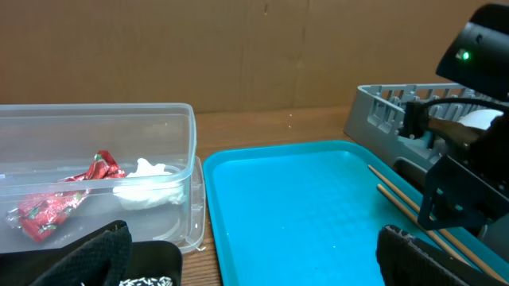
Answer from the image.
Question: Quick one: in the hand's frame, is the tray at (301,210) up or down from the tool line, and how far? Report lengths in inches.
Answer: Down by 6.5 inches.

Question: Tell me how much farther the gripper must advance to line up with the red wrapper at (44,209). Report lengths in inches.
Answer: 5.5 inches.

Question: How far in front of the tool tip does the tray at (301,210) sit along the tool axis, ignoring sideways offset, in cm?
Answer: 20.5 centimetres.

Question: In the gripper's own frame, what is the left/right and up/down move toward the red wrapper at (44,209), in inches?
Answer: Left by 8.7 inches / down by 4.3 inches.

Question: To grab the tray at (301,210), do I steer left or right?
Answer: Right.

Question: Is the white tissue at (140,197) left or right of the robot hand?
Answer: Left.

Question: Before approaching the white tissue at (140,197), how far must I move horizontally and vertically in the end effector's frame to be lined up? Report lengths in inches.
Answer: Left by 4.3 inches / down by 3.2 inches.

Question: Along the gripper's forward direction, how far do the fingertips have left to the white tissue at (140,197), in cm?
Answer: 12.6 centimetres.

